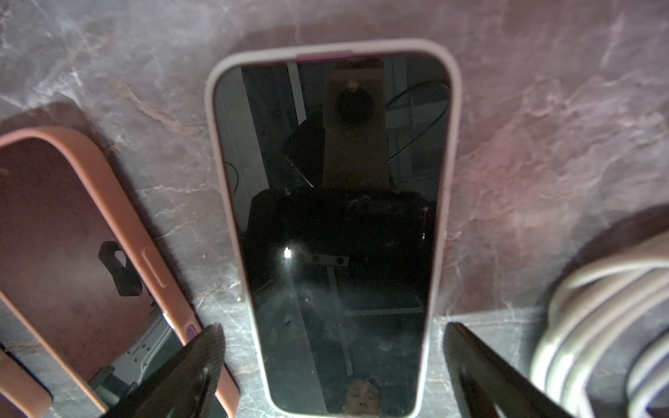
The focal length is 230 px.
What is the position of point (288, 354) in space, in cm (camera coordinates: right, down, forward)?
(-1.8, 6.2, 10.4)

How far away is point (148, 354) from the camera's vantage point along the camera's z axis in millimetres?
110

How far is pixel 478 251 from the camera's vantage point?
92mm

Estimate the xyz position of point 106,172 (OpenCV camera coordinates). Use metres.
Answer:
(-0.081, -0.011, 0.085)

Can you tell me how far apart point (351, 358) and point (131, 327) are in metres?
0.10

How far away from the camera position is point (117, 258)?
92 mm

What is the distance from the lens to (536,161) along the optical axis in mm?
80

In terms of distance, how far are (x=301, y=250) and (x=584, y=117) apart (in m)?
0.10

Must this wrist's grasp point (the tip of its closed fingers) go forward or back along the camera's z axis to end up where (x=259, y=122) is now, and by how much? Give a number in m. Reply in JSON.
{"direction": "back", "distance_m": 0.018}

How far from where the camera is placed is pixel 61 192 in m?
0.08

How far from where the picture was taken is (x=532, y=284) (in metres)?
0.10

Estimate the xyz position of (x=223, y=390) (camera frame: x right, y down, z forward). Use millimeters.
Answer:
(-53, 86, 117)

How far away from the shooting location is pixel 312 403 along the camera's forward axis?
0.11 meters

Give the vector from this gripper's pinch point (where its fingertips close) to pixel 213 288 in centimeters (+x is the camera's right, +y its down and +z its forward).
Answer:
(-5.4, -1.5, 1.1)

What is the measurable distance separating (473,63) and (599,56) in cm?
3.6

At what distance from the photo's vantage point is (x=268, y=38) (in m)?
0.07

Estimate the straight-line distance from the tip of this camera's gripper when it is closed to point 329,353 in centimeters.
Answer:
1.2

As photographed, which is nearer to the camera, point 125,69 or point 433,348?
point 125,69

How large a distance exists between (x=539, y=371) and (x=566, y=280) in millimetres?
37

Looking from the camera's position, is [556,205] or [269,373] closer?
[556,205]

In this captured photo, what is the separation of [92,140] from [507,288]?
0.560 ft

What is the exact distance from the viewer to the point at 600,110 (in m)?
0.07

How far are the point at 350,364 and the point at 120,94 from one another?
0.13 meters

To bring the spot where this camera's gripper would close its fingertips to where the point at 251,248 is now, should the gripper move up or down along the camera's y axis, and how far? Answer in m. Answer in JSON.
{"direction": "up", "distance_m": 0.035}

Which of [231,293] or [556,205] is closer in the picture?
[556,205]
